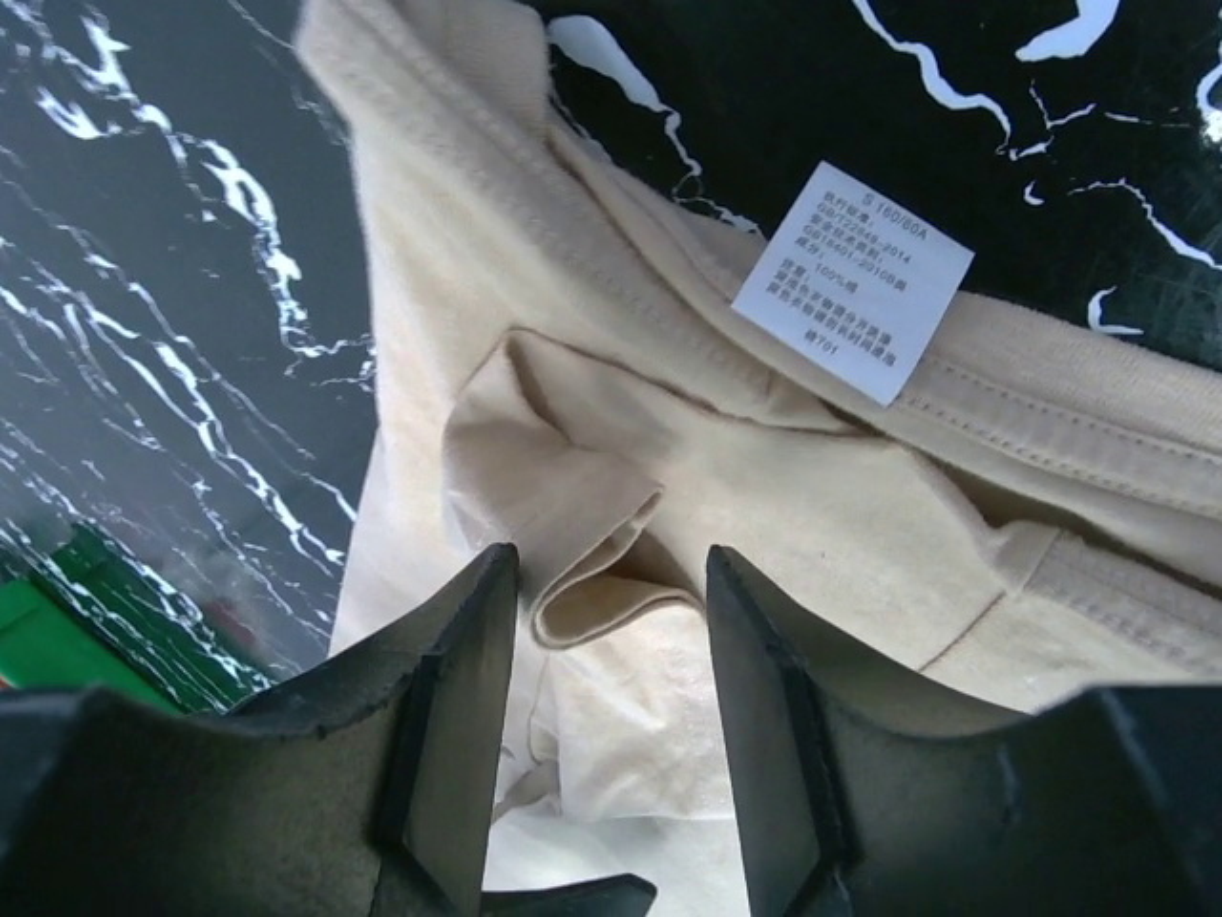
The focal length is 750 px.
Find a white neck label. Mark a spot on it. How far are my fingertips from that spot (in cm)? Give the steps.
Where the fingertips would meet: at (609, 564), depth ≈ 14.9 cm
White neck label: at (854, 281), depth ≈ 12.2 cm
Ahead = object depth - fingertip depth = 12.2 - 14.9 = -2.7 cm
Right of the fingertips ≈ 4.0 cm
Down from the fingertips ≈ -4.9 cm
Straight-line distance = sqrt(ahead^2 + right^2 + down^2) = sqrt((-2.7)^2 + 4.0^2 + (-4.9)^2) = 6.9 cm
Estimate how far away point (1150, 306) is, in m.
0.117
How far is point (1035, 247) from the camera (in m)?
0.121
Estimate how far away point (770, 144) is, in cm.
13.2
